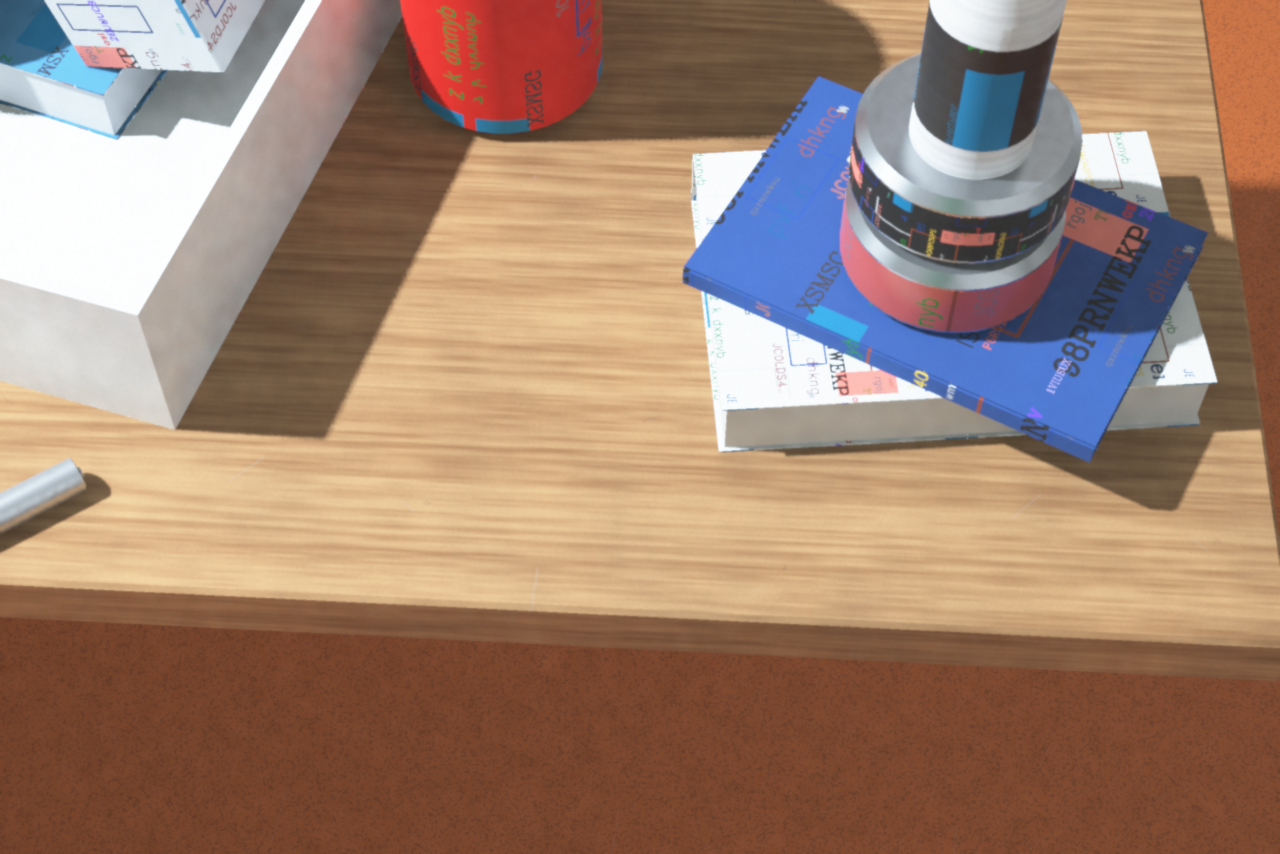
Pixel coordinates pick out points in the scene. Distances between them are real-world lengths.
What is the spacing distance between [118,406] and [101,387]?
12mm

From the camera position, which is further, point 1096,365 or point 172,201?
point 172,201

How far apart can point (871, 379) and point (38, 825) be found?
825 millimetres

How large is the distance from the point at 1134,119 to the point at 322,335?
1.219 ft

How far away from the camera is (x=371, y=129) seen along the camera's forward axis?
90.7cm

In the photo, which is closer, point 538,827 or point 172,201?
point 172,201

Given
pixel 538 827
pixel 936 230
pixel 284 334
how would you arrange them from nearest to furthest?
1. pixel 936 230
2. pixel 284 334
3. pixel 538 827

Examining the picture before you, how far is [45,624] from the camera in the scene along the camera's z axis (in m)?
1.47

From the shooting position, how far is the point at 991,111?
2.352 ft

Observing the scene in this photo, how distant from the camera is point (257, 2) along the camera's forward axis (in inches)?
34.43

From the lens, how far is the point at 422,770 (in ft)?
4.62

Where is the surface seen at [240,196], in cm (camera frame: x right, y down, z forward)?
(-16.0, -9.2, 81.8)

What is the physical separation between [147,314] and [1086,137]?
395mm

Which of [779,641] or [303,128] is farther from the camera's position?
[303,128]

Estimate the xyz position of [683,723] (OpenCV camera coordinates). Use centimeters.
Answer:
(3.0, 20.7, 143.0)

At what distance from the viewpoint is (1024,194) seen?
743 millimetres

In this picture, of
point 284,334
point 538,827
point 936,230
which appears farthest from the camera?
point 538,827

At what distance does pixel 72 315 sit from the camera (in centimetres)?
76.9

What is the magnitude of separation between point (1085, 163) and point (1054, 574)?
0.19m

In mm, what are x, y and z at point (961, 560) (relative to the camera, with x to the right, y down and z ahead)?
(123, 51, 782)

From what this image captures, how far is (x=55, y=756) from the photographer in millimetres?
1414

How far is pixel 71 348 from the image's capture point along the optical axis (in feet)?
2.59

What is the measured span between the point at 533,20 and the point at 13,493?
0.28 meters
